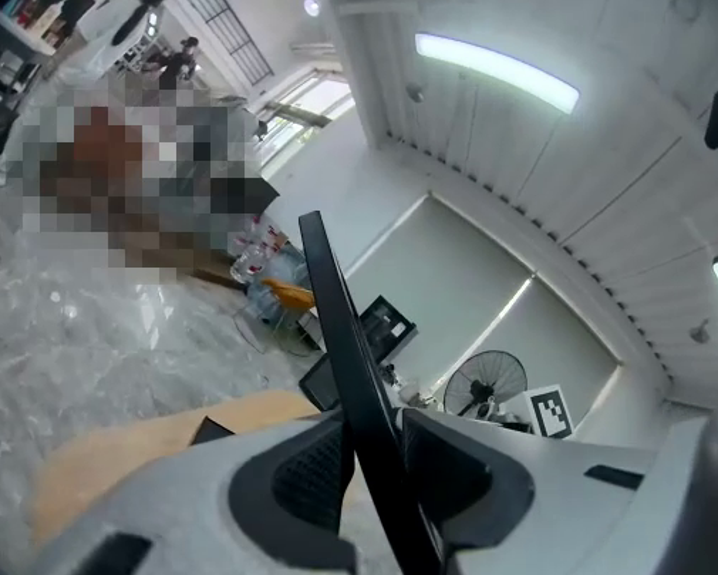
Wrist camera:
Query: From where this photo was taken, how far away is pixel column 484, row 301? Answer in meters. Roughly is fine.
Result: 2.31 m
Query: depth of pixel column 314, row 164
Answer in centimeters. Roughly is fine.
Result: 337 cm
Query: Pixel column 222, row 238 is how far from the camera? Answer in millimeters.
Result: 2315 mm
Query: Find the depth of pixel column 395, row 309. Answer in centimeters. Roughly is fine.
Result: 163 cm
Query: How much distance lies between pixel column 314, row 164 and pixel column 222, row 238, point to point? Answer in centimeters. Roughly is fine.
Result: 200 cm
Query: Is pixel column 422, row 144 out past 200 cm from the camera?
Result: Yes
